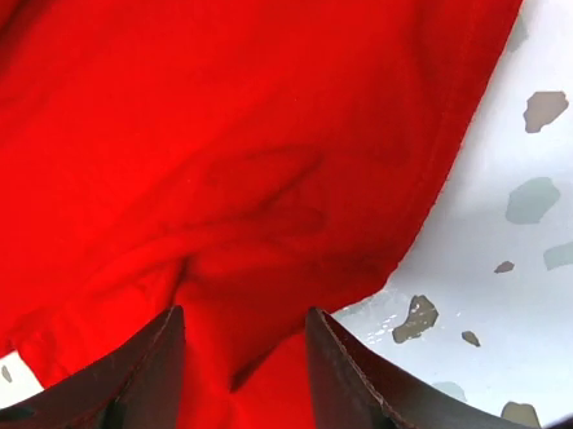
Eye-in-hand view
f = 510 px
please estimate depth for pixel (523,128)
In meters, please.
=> 0.14
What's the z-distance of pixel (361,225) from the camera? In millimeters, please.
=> 156
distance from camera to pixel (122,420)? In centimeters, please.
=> 7
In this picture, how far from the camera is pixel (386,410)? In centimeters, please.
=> 8
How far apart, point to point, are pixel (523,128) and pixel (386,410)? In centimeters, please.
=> 9
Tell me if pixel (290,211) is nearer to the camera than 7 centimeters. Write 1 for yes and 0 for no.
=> 0
